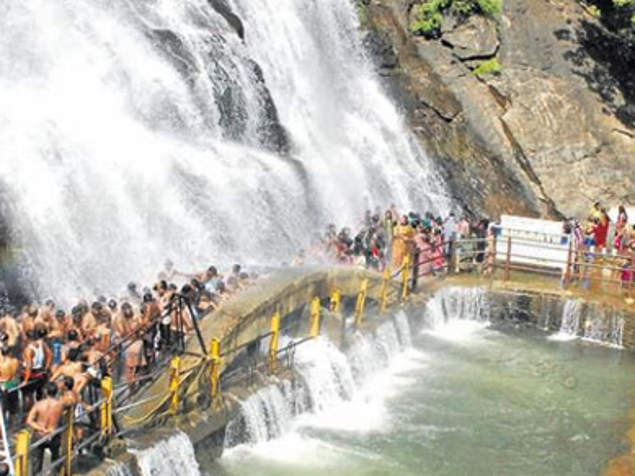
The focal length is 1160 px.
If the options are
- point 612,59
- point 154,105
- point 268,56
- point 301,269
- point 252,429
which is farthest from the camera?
point 612,59

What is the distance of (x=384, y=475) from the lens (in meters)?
17.8

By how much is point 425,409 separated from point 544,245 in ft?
25.0

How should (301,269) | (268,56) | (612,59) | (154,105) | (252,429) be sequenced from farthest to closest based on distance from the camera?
(612,59)
(268,56)
(154,105)
(301,269)
(252,429)

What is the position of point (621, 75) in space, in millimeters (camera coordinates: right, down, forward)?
(9858, -5272, 37300)

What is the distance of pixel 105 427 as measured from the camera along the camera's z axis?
1542 cm

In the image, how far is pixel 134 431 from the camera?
637 inches

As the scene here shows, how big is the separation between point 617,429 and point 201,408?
24.8 ft

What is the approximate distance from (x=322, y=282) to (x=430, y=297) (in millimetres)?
3786

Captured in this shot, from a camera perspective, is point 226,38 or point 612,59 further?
point 612,59

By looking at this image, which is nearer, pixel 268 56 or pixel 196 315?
pixel 196 315

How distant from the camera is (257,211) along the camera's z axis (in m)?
26.1

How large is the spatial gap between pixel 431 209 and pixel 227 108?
6.67m

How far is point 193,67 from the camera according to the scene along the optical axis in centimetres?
2774

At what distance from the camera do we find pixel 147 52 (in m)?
27.4

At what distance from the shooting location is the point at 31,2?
1061 inches

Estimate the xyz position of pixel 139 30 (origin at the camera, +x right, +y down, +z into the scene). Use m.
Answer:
(-4.23, -4.96, 27.82)

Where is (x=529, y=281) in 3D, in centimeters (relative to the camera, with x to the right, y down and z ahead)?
(492, 100, 2660)

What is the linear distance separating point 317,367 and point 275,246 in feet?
19.4

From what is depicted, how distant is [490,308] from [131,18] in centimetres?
1106

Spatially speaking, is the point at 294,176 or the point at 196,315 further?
the point at 294,176

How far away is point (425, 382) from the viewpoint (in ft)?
72.4

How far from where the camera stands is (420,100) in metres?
34.5
